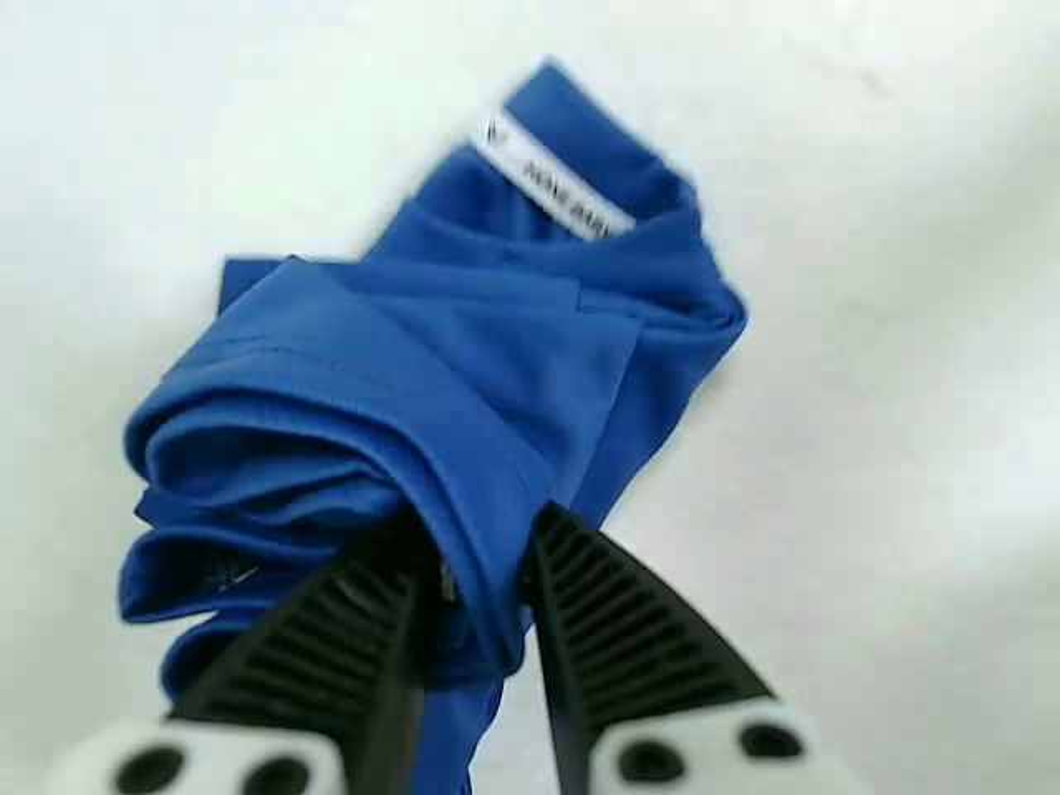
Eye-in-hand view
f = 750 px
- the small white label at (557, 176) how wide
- 1.2 cm
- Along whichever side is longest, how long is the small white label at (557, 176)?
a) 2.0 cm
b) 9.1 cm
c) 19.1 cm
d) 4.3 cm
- d) 4.3 cm
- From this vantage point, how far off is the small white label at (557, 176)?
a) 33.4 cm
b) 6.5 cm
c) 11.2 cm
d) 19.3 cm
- d) 19.3 cm
